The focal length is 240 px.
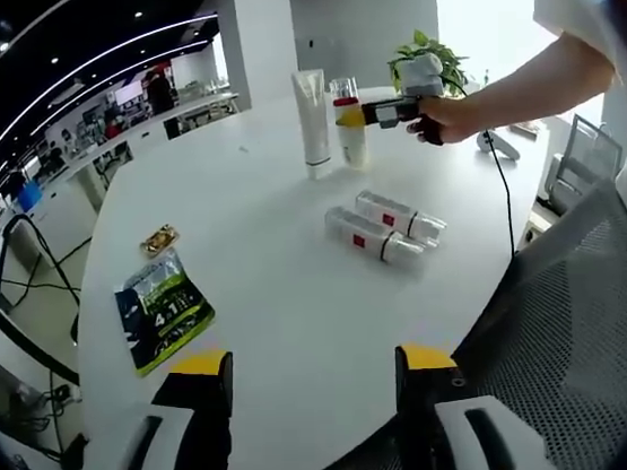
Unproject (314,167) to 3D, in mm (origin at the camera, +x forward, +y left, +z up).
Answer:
(389, -2, 112)

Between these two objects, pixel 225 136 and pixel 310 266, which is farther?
pixel 225 136

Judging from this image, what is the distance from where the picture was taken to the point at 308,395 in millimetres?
157

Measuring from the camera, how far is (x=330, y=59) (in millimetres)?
2573

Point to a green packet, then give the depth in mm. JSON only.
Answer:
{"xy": [164, 313], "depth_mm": 222}

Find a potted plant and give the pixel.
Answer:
(429, 53)

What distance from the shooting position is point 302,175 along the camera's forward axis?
42.0cm

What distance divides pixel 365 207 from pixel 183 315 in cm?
25.6

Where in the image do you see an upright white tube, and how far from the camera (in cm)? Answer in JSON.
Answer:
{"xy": [311, 115], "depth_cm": 32.7}

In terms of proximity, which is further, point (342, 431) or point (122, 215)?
point (122, 215)

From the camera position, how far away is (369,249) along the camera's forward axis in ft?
0.850

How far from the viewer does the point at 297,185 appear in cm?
39.2

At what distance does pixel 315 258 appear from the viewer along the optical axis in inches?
10.54

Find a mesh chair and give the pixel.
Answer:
(571,330)

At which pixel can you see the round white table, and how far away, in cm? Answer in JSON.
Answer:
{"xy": [266, 194], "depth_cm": 38.1}

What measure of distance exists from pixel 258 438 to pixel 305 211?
0.281 m

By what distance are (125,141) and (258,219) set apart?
223.9 cm

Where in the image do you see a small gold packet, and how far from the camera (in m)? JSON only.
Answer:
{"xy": [160, 240], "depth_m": 0.323}

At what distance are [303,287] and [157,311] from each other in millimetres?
175

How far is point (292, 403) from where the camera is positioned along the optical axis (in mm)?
152

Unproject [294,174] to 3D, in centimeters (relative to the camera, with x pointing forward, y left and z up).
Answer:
(42.5, 3.5, 11.0)

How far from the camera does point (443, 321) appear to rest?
7.49 inches
